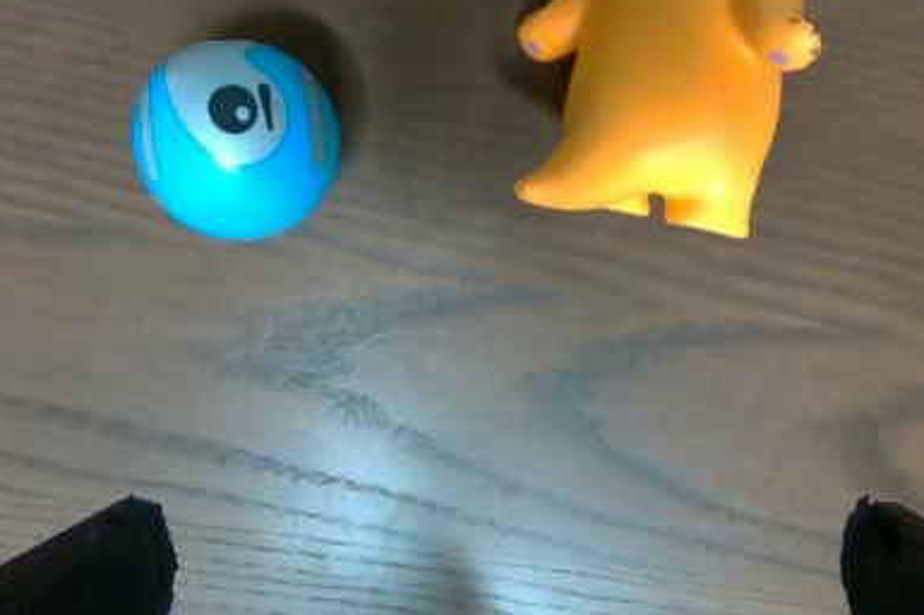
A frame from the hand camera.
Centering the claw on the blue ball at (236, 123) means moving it 2.8 inches left and 0.6 inches up.
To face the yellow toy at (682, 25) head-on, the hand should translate 1.9 inches right and 1.5 inches up.
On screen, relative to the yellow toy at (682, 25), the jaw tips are lower.
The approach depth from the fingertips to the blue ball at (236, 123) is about 5.2 inches.
